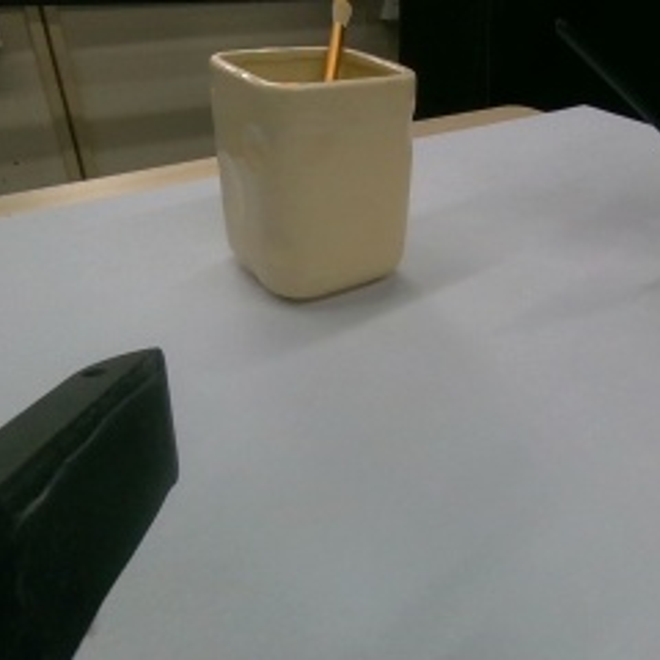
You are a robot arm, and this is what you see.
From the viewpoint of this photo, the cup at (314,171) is 270 millimetres away.
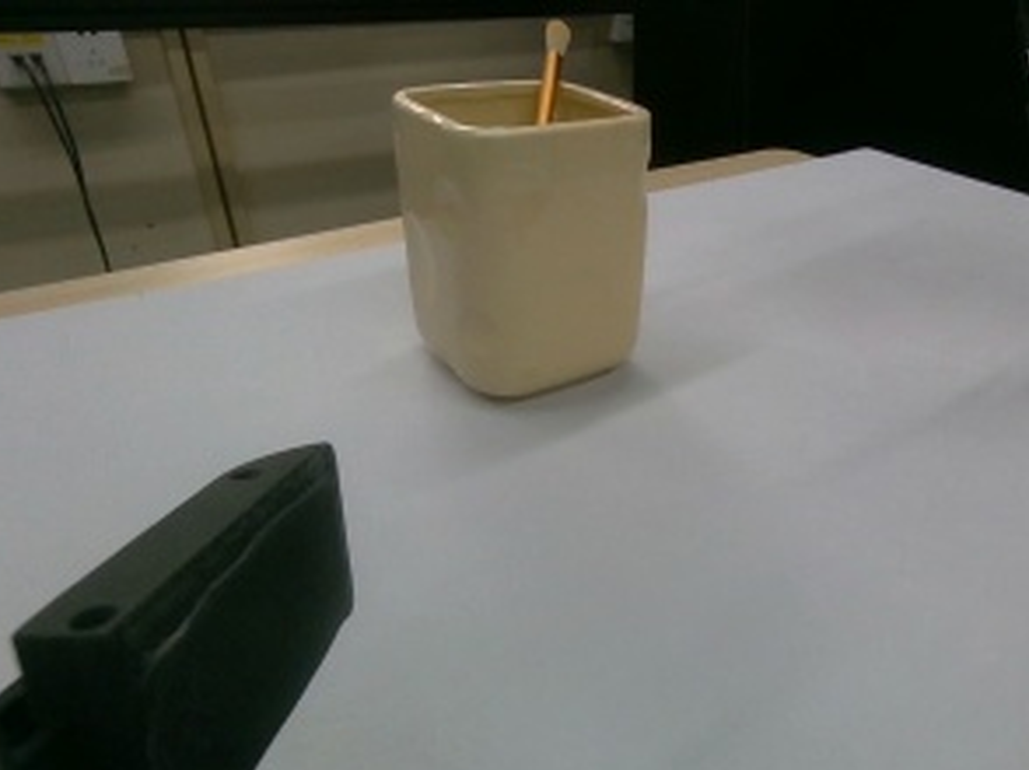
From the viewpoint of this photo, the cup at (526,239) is 275 millimetres away.
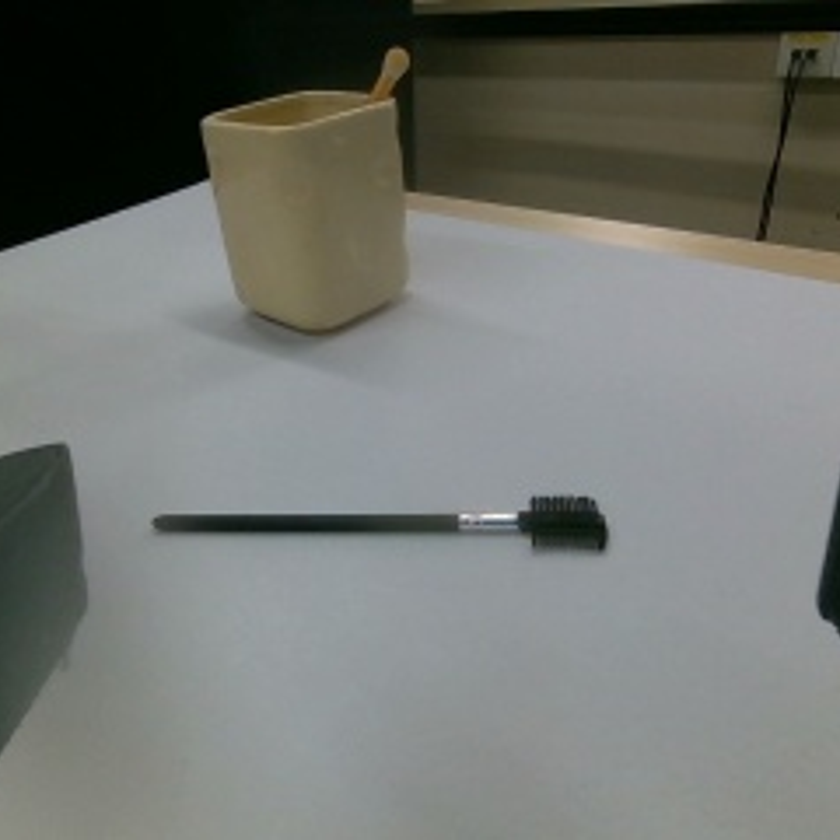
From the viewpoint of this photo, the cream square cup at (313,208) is 374 millimetres away.
